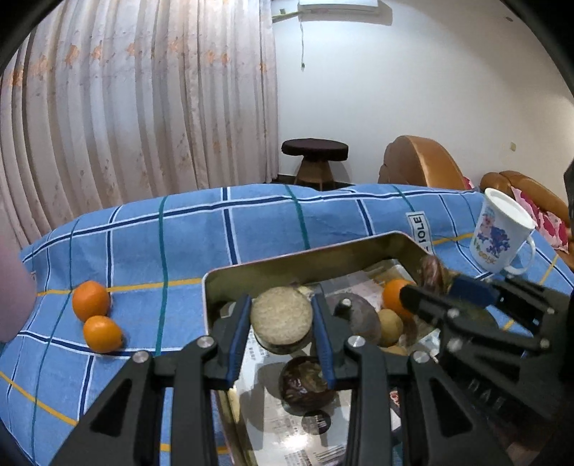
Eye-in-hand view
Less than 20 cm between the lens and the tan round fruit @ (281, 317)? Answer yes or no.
Yes
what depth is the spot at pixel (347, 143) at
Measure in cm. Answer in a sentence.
Measured from the camera, the spot at pixel (347, 143) is 211.5 cm away.
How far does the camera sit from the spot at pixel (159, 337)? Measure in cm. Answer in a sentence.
The camera sees the spot at pixel (159, 337) at a depth of 15.8 cm.
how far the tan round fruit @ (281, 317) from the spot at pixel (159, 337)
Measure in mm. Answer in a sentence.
The straight-line distance between the tan round fruit @ (281, 317) and the spot at pixel (159, 337) is 125 mm.
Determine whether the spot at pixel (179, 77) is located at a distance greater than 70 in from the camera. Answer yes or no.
No
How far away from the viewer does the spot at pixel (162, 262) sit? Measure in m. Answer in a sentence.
In this image, the depth of the spot at pixel (162, 262) is roughly 0.212 m.
